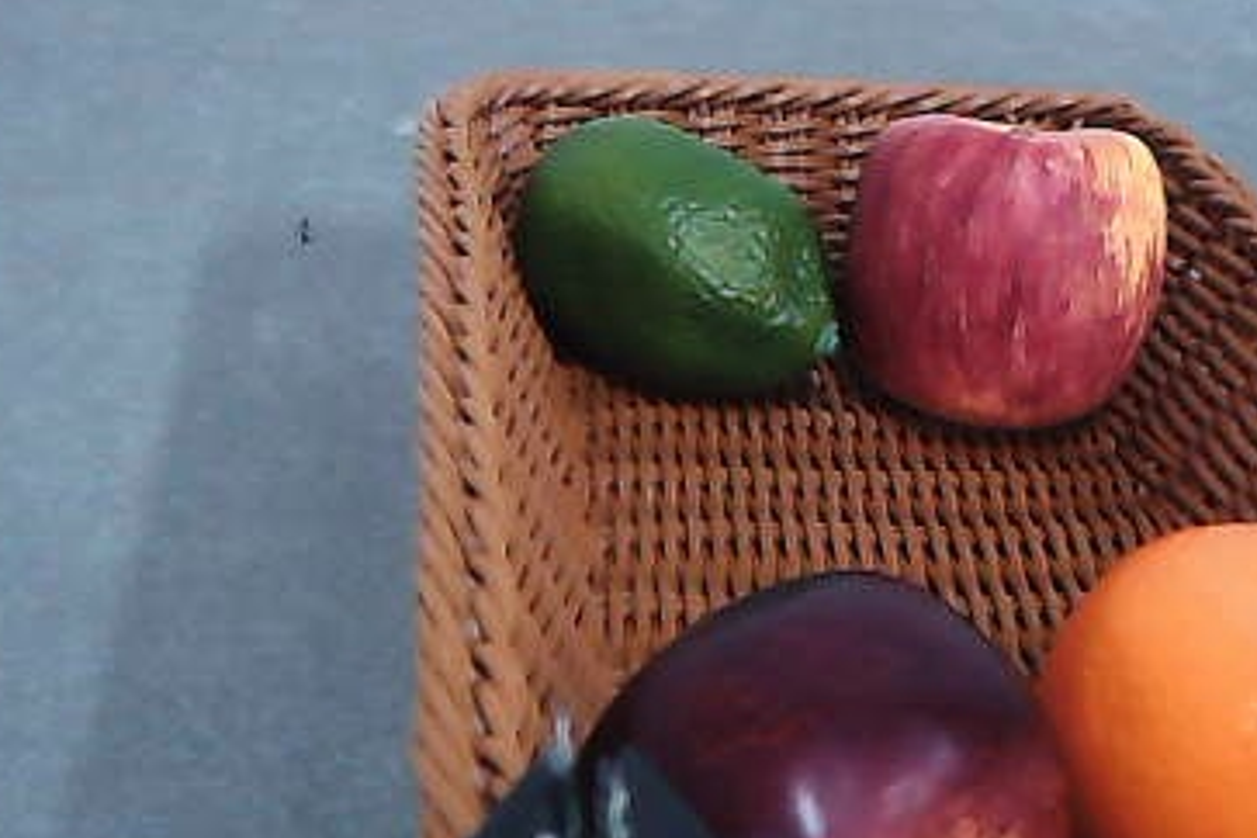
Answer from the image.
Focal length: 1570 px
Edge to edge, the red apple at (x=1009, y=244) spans 0.066 m.
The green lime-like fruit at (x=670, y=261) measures 0.080 m across.
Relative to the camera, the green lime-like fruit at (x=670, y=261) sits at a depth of 0.349 m.
